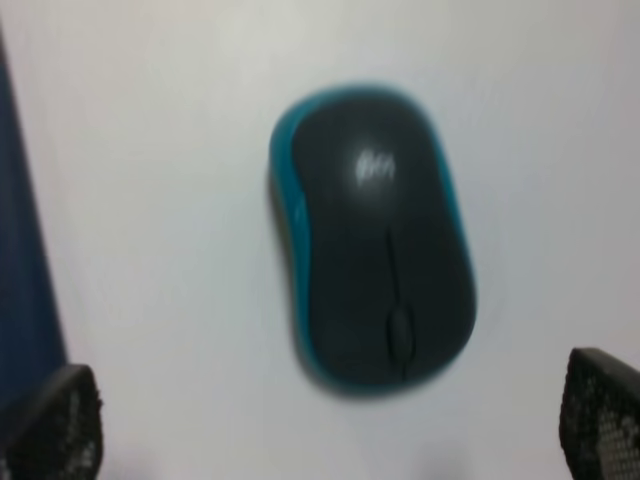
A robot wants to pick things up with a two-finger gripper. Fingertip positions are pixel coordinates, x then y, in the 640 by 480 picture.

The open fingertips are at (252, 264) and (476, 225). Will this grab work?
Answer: Yes

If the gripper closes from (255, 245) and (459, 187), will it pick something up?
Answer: Yes

